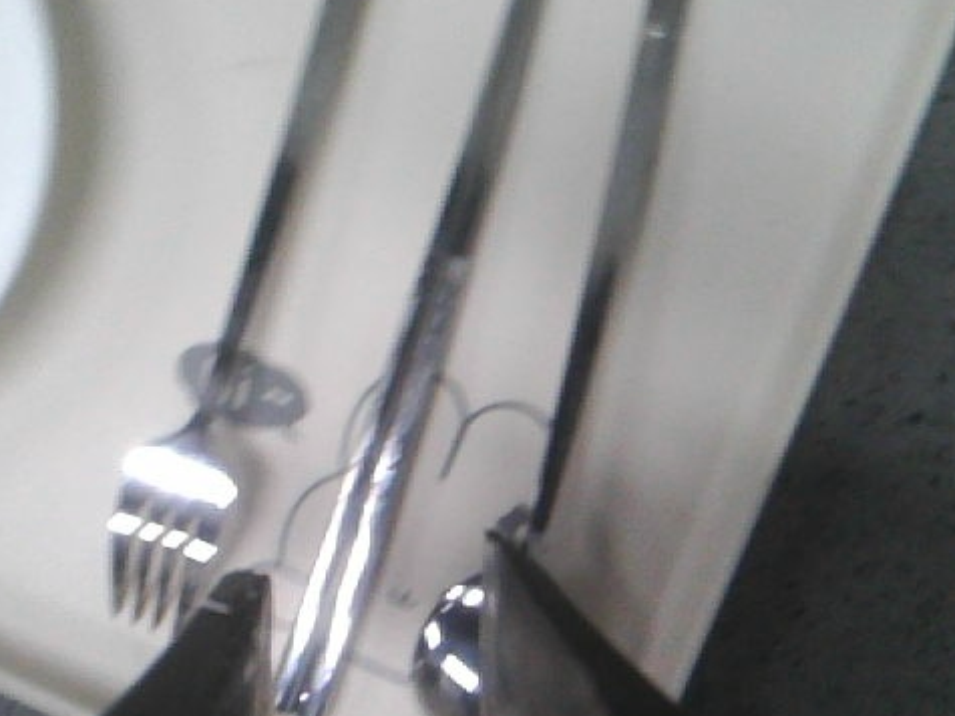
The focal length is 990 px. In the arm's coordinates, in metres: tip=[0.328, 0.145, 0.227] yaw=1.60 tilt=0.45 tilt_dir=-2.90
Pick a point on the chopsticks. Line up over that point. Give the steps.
Chopsticks: at (419, 334)
Spot straight below the gripper: (434, 545)
Error right in the image ~ -0.003 m
Error up in the image ~ 0.048 m
Image right, in the arm's axes = (cos(yaw), sin(yaw)) = (cos(1.60), sin(1.60)) = (-0.029, 1.000)
Image up, in the arm's axes = (-sin(yaw), cos(yaw)) = (-1.000, -0.029)
Move = error right * image right + error up * image up = -0.003 * (-0.029, 1.000) + 0.048 * (-1.000, -0.029) = (-0.048, -0.004) m
New position = tip + move = (0.328, 0.145) + (-0.048, -0.004) = (0.280, 0.141) m
Distance to move = sqrt((-0.048)**2 + (-0.004)**2) = 0.048 m
Lined up before the move (within 0.02 m)? 0.048 >= 0.02, so no
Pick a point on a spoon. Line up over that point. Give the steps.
Spoon: at (600, 312)
Spot straight below the gripper: (434, 545)
Error right in the image ~ 0.039 m
Error up in the image ~ 0.052 m
Image right, in the arm's axes = (cos(yaw), sin(yaw)) = (cos(1.60), sin(1.60)) = (-0.029, 1.000)
Image up, in the arm's axes = (-sin(yaw), cos(yaw)) = (-1.000, -0.029)
Move = error right * image right + error up * image up = 0.039 * (-0.029, 1.000) + 0.052 * (-1.000, -0.029) = (-0.053, 0.037) m
New position = tip + move = (0.328, 0.145) + (-0.053, 0.037) = (0.275, 0.182) m
Distance to move = sqrt((-0.053)**2 + 0.037**2) = 0.065 m
Lined up before the move (within 0.02 m)? 0.065 >= 0.02, so no
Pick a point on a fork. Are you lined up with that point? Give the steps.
Fork: at (177, 515)
Spot straight below the gripper: (434, 545)
Error right in the image ~ -0.060 m
Error up in the image ~ 0.008 m
Image right, in the arm's axes = (cos(yaw), sin(yaw)) = (cos(1.60), sin(1.60)) = (-0.029, 1.000)
Image up, in the arm's axes = (-sin(yaw), cos(yaw)) = (-1.000, -0.029)
Move = error right * image right + error up * image up = -0.060 * (-0.029, 1.000) + 0.008 * (-1.000, -0.029) = (-0.006, -0.060) m
New position = tip + move = (0.328, 0.145) + (-0.006, -0.060) = (0.322, 0.085) m
Distance to move = sqrt((-0.006)**2 + (-0.060)**2) = 0.060 m
Lined up (within 0.02 m)? 0.060 >= 0.02, so no
